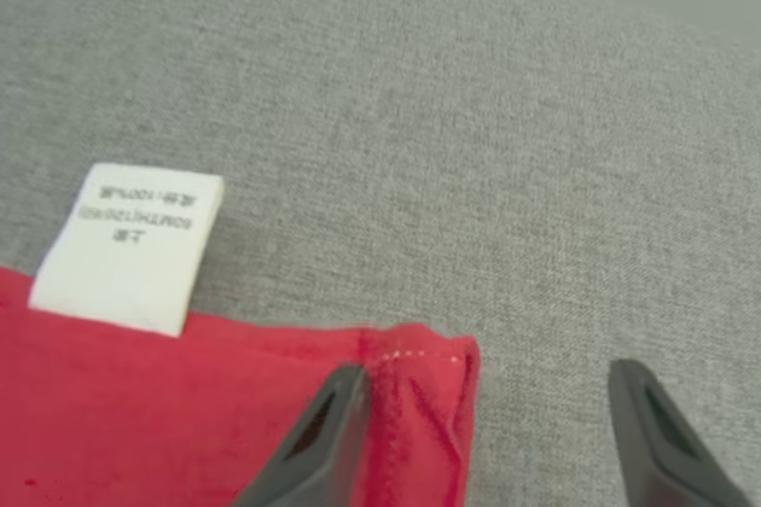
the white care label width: 2.6 centimeters
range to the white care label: 10.7 centimeters
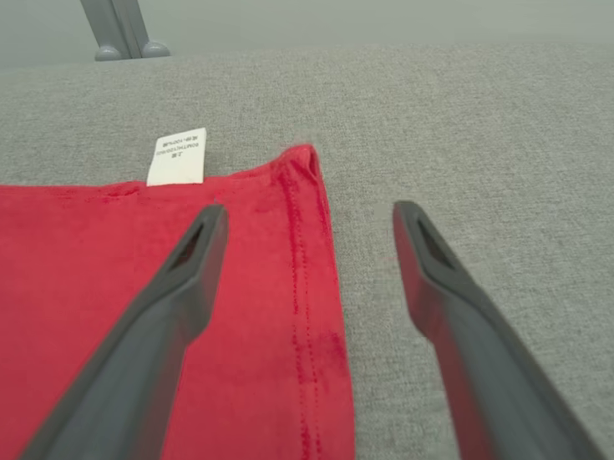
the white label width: 2.6 centimeters
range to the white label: 20.1 centimeters
